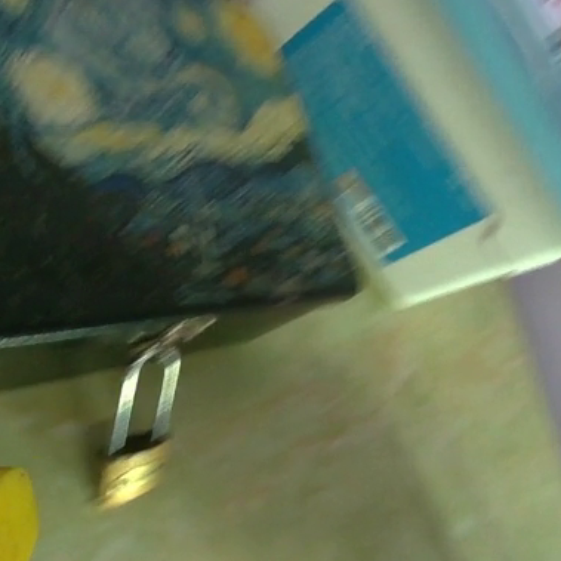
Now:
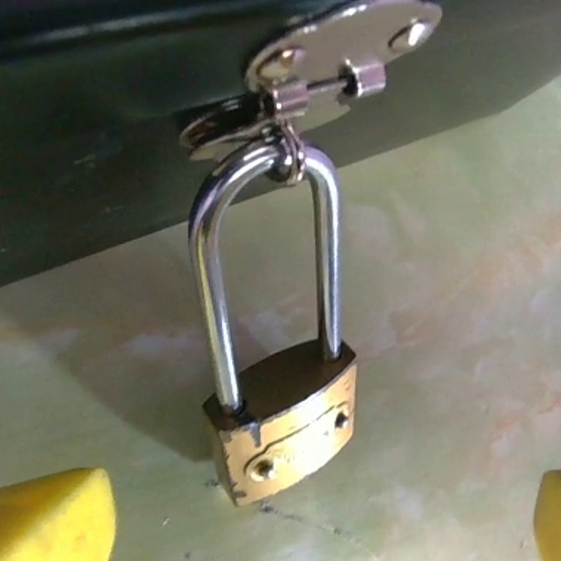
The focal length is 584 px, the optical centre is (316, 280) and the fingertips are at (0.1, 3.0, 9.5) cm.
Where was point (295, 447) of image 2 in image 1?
[134, 476]
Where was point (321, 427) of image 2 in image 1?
[150, 467]
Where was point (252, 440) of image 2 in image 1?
[117, 468]
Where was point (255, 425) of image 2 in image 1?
[122, 459]
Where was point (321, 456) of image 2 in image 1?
[143, 486]
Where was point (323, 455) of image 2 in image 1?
[144, 486]
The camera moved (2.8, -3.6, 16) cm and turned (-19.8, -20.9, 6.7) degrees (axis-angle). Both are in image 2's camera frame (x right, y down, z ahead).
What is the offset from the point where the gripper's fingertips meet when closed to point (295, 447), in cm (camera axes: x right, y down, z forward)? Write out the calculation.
In image 1: (134, 476)
Lens distortion: small
Corrected for the turn = (134, 476) rotated by (19.8, 20.9, -6.7) degrees = (368, 268)
Shift in y = 268 - 447 = -179 px
Pixels from centre = 268 - 280 = -12 px
Depth = (focal length · move down - pixels from centre · move ahead) / shift = (584 · (-3.6) - (-12) · 16) / (-179) = (-2102.4 - (-192)) / (-179) = -1910.4 / (-179) = 10.7 cm
Right of the camera = (x - centre x) · depth / focal length = (295 - 316) · 10.7 / 584 = -0.4 cm
Down from the camera = (y - centre y) · depth / focal length = (447 - 280) · 10.7 / 584 = 3.1 cm
From the fingertips = (right, down, depth) - fingertips = (-0.4, 3.1, 10.7) - (0.1, 3.0, 9.5) = (-0.5, 0.1, 1.2) cm
Between the fingers? maybe
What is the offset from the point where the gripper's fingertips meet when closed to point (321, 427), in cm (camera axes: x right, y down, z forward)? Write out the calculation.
In image 1: (150, 467)
Lens distortion: small
Corrected for the turn = (150, 467) rotated by (19.8, 20.9, -6.7) degrees = (381, 260)
Shift in y = 260 - 427 = -167 px
Pixels from centre = 260 - 280 = -20 px
Depth = (focal length · move down - pixels from centre · move ahead) / shift = (584 · (-3.6) - (-20) · 16) / (-167) = (-2102.4 - (-320)) / (-167) = -1782.4 / (-167) = 10.7 cm
Right of the camera = (x - centre x) · depth / focal length = (321 - 316) · 10.7 / 584 = 0.1 cm
Down from the camera = (y - centre y) · depth / focal length = (427 - 280) · 10.7 / 584 = 2.7 cm
From the fingertips = (right, down, depth) - fingertips = (0.1, 2.7, 10.7) - (0.1, 3.0, 9.5) = (0.0, -0.3, 1.2) cm
Between the fingers? maybe
